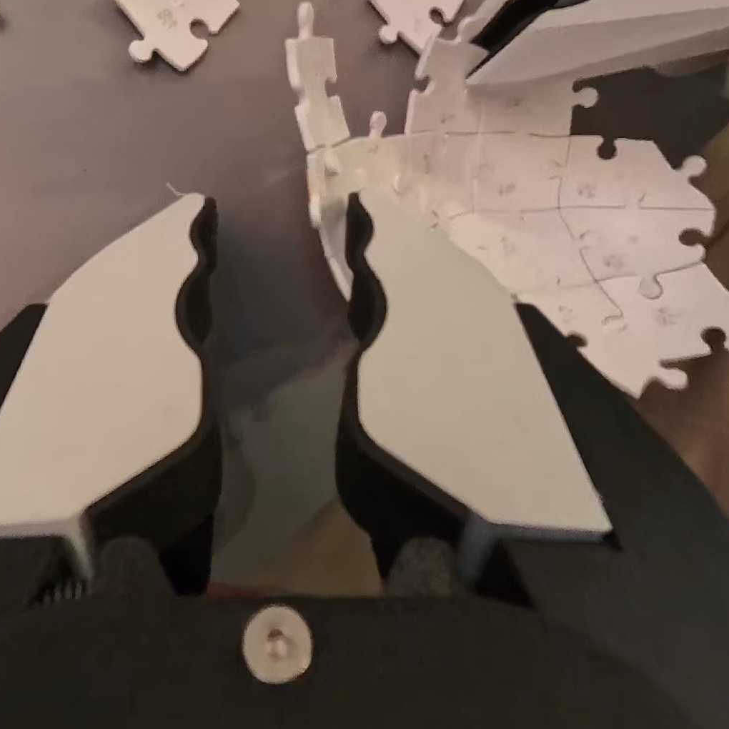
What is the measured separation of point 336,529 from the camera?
178mm

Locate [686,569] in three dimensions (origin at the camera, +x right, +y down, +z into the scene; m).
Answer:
(0.031, 0.019, 0.069)

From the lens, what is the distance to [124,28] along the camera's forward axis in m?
0.13

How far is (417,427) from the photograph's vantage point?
0.08 metres

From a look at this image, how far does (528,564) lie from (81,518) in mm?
47

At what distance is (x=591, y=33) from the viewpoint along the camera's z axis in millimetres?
139

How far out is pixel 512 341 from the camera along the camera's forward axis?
9.1 centimetres

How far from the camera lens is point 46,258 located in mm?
131

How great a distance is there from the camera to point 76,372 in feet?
0.25

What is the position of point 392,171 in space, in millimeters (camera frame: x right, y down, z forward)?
(8, -56, 160)

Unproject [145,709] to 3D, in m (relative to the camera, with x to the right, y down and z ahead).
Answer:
(-0.018, 0.026, 0.050)

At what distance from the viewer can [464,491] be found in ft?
0.23

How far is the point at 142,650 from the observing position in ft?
0.17
